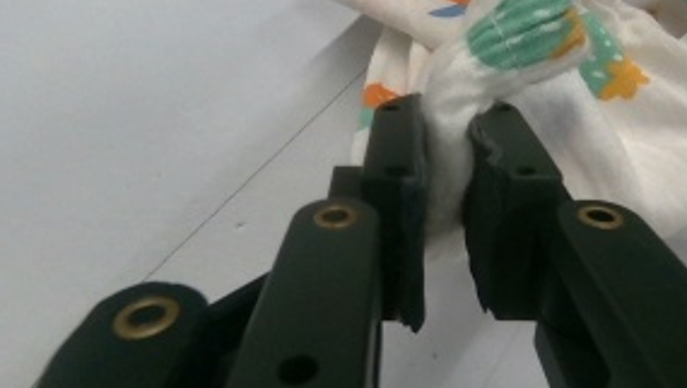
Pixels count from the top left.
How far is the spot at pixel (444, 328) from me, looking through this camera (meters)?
0.150 m
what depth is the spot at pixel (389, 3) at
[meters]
0.159 m
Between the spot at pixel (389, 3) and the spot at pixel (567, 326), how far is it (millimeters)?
117 mm
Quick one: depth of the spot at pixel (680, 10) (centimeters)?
16.2 cm
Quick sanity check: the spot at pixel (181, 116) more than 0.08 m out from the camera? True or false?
True
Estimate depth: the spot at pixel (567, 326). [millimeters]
74 mm
